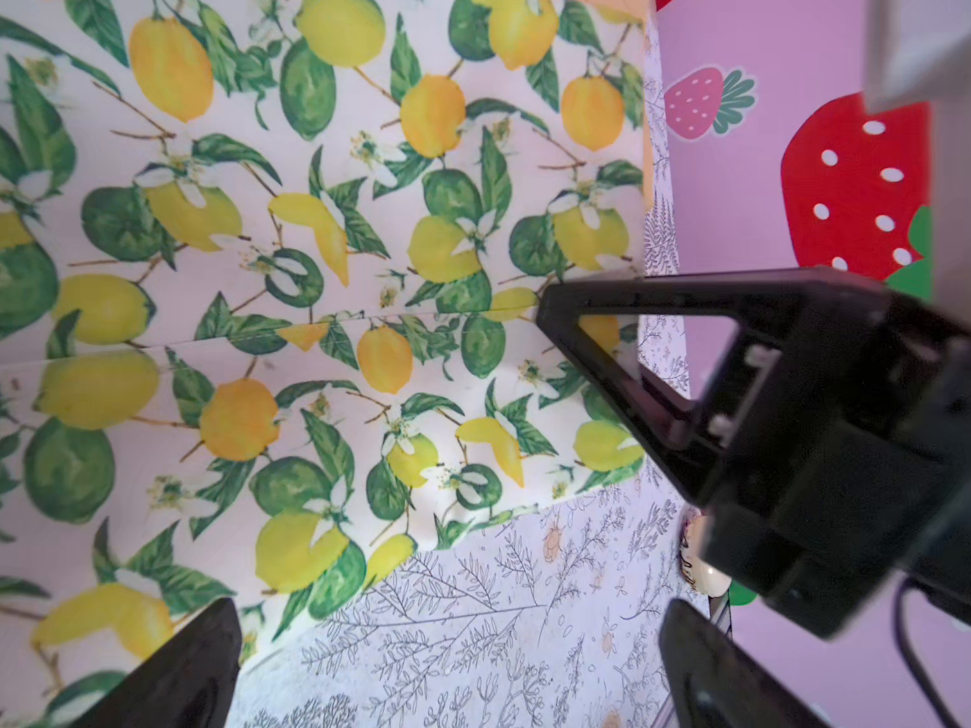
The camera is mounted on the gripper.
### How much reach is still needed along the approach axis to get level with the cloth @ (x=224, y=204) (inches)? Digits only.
3.4

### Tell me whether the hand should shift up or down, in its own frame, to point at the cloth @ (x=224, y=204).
up

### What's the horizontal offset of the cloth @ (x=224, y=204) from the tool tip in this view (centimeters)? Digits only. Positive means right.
-7.2

